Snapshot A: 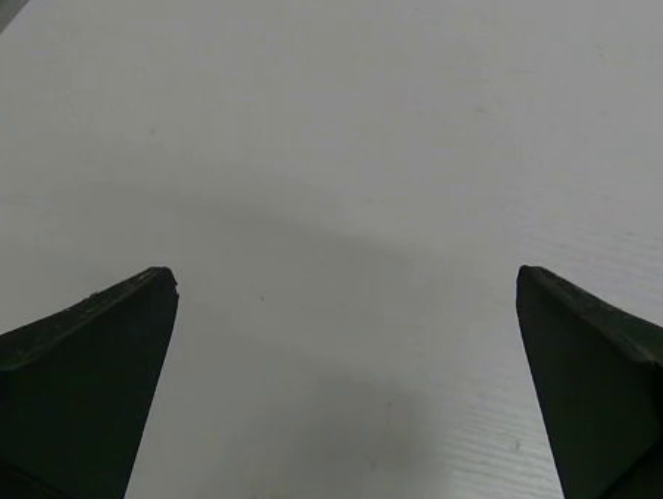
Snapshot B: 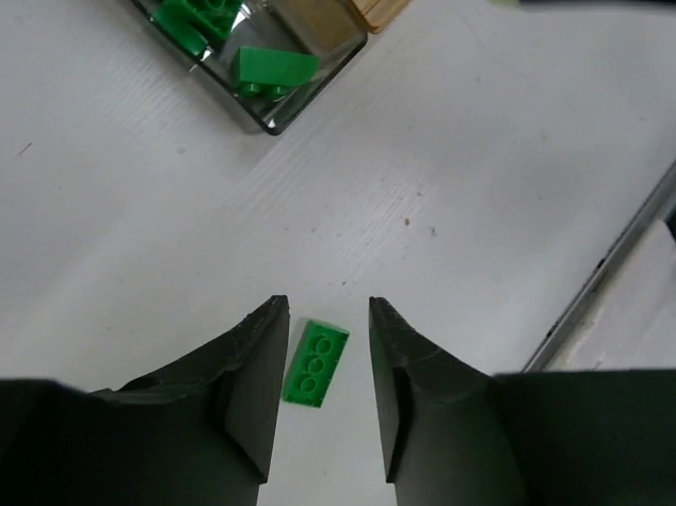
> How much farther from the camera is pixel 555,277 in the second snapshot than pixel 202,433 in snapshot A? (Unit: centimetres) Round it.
21 cm
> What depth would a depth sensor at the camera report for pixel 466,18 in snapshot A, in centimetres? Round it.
approx. 30 cm
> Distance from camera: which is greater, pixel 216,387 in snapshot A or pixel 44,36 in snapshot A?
pixel 44,36 in snapshot A
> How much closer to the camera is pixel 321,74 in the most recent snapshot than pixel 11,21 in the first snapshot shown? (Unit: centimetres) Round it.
6 cm
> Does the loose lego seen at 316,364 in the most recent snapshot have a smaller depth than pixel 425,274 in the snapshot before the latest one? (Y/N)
N
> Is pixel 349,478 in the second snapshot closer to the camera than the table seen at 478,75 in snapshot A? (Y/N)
N
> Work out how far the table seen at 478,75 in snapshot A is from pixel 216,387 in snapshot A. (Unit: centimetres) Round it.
approx. 19 cm
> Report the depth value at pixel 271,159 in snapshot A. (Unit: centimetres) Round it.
approx. 25 cm
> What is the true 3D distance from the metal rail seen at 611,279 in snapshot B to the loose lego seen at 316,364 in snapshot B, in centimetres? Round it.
approx. 34 cm
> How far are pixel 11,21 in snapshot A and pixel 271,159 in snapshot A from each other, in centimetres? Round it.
approx. 17 cm
